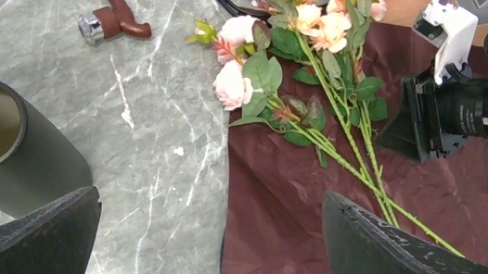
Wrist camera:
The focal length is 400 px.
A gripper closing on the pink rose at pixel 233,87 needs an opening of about 4.3 centimeters.
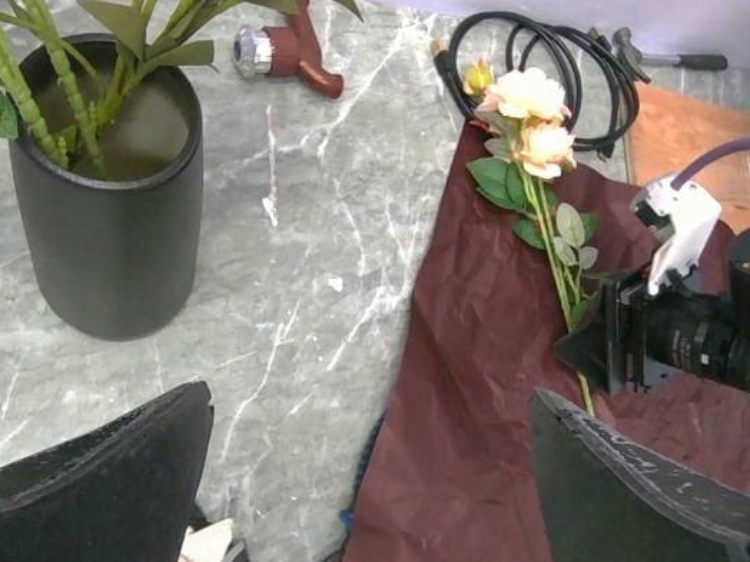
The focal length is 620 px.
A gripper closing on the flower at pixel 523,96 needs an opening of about 3.9 centimeters.
